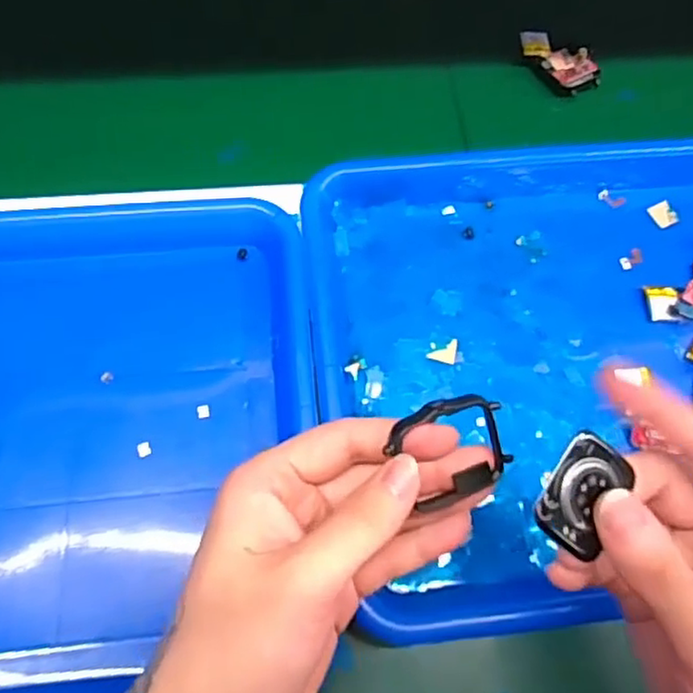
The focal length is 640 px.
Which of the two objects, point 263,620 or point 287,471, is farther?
point 287,471

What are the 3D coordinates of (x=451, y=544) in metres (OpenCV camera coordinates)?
(0.040, 0.074, 0.258)

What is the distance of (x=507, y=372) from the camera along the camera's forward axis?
35.5 centimetres

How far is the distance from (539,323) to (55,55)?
3.507ft

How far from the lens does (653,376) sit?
0.360 m

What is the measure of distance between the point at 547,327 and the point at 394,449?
0.160 meters

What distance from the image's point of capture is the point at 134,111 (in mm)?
1213

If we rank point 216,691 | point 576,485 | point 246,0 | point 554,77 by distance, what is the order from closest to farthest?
point 216,691 → point 576,485 → point 554,77 → point 246,0

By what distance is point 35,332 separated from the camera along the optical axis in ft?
1.549

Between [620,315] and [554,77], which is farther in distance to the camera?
[554,77]

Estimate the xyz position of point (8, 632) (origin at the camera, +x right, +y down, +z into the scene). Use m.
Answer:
(-0.221, 0.183, 0.439)

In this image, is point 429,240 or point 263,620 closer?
point 263,620

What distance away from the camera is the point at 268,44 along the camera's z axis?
122.8cm

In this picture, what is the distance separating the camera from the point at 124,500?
0.497m

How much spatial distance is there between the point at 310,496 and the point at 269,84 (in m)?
1.201

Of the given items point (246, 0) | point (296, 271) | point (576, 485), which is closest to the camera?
point (576, 485)

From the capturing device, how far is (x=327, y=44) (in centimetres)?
123.6

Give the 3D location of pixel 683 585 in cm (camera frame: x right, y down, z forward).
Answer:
(10.7, 7.4, 21.8)

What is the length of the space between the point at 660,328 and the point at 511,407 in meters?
0.103

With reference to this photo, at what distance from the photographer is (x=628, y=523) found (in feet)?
0.741

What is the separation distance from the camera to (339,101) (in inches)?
52.50

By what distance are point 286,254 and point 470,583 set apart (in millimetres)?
189

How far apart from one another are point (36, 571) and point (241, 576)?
309 mm
